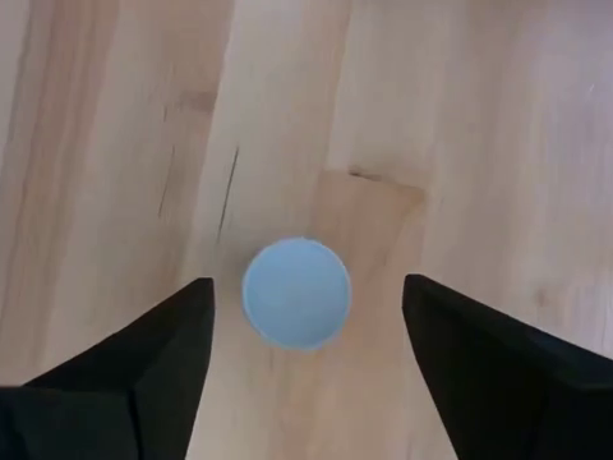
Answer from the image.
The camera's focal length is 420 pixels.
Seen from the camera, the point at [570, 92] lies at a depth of 17.6 centimetres.
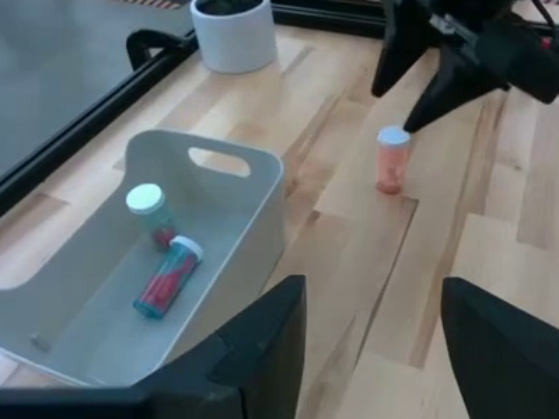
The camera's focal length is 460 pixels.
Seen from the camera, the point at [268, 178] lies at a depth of 35.9 centimetres.
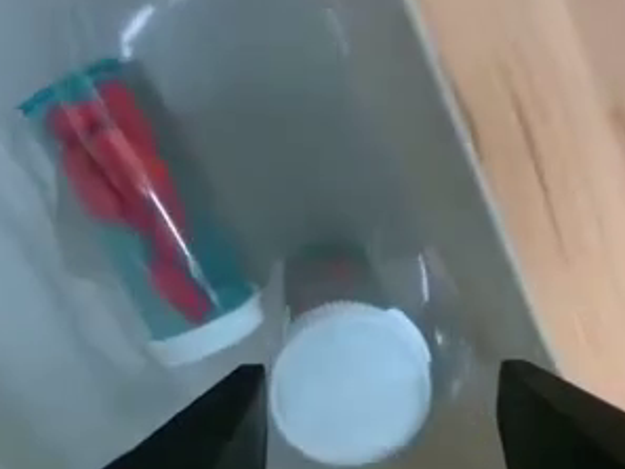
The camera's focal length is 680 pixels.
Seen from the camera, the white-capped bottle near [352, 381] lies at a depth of 10.6 centimetres.
